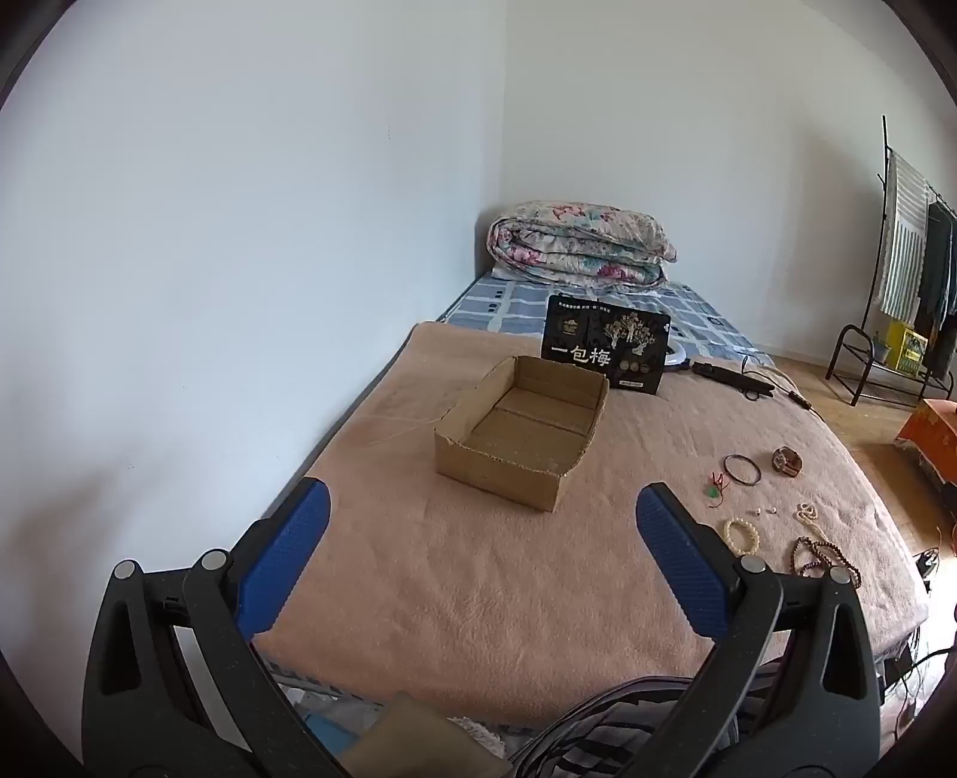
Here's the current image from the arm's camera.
1. Ignore everything else; how wide is the cardboard box at (x=516, y=435)? Give it in centimeters. A rough figure will do.
The true width of the cardboard box at (x=516, y=435) is 19 centimeters.
2. Range to the pink blanket at (x=463, y=598)? Give it in centimeters. A rough figure will do.
The pink blanket at (x=463, y=598) is at a depth of 30 centimeters.
3. Estimate the distance from the camera to the cardboard box at (x=516, y=435). Give it in centimeters. A rough figure will do.
From the lens, the cardboard box at (x=516, y=435) is about 52 centimeters away.
